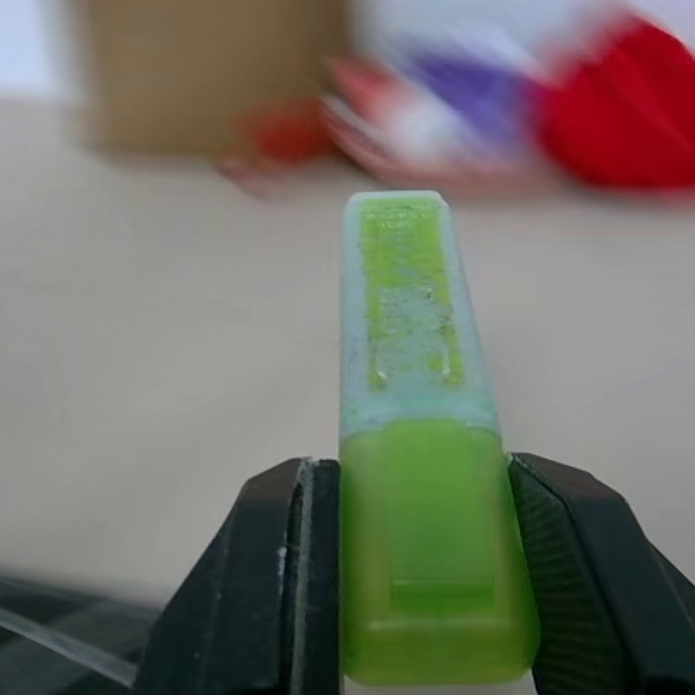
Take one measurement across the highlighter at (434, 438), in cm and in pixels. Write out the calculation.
Actual span ≈ 2.2 cm
Edge pixels: (340, 439), (499, 438)
Apparent span = √((499 − 340)² + (439 − 438)²) = 159 px
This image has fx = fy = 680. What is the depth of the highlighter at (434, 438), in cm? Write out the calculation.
Depth = focal length × actual span ÷ apparent span = 680 × 2.2 ÷ 159 = 9.4 cm
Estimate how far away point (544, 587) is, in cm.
7.5
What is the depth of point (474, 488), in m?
0.084
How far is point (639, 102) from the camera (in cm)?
40.6
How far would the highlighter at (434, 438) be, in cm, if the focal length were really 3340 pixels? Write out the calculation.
Depth = focal length × actual span ÷ apparent span = 3340 × 2.2 ÷ 159 = 46.2 cm
